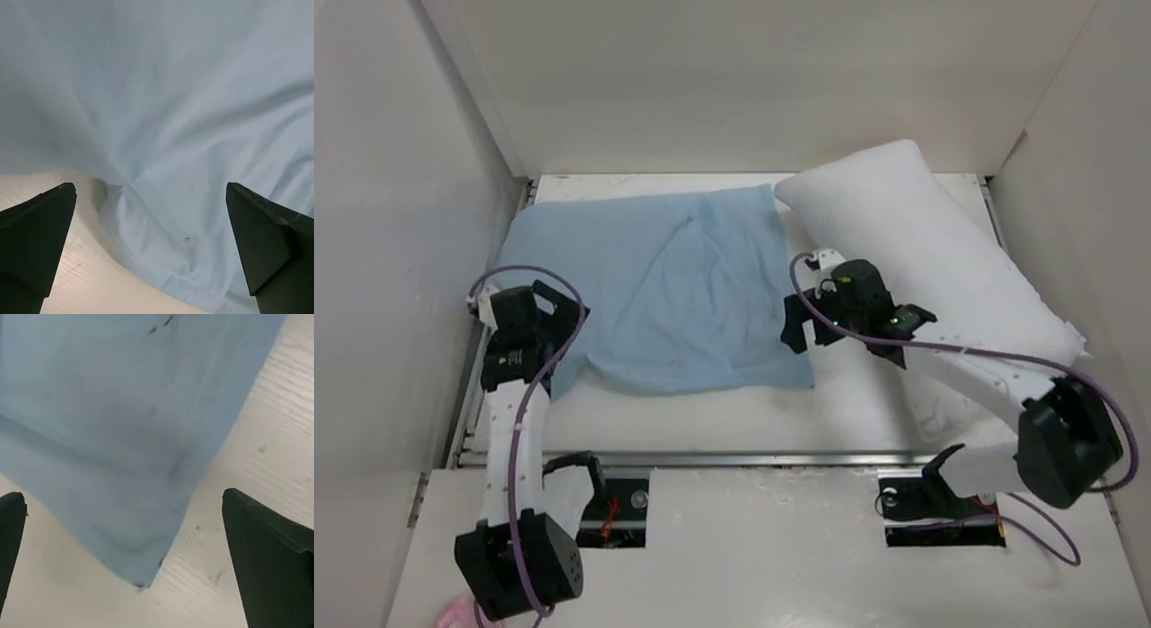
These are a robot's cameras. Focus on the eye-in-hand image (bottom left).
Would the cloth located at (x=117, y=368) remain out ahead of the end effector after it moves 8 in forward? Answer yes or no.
no
